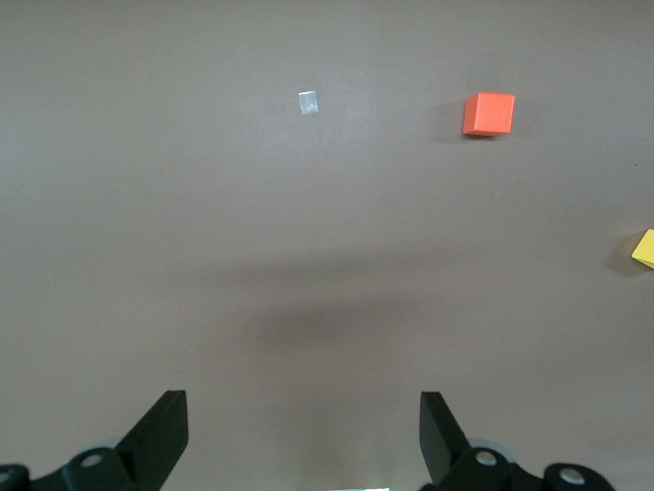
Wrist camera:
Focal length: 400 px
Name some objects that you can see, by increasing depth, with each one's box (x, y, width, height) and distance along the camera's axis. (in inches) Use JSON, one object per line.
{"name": "red cube", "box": [463, 92, 52, 44], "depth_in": 20.4}
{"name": "small silver square", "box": [298, 91, 21, 24], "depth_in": 21.9}

